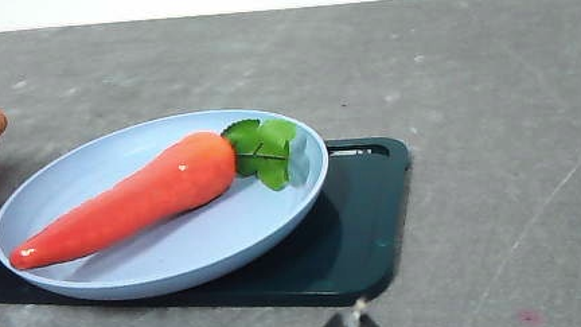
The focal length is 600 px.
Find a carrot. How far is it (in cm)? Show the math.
Pixel: (194, 170)
Edges: (47, 264), (232, 147)
Apparent span = sqrt((232 - 47)^2 + (264 - 147)^2) = 219 px
Actual span: about 12.4 cm
Distance = focal length * actual span / apparent span = 600 * 12.4 / 219 = 34.0 cm
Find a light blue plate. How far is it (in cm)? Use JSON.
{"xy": [202, 244], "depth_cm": 35.3}
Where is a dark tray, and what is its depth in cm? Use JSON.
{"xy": [336, 260], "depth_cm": 33.1}
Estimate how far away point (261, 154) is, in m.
0.390
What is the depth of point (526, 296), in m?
0.296
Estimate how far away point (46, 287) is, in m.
0.305
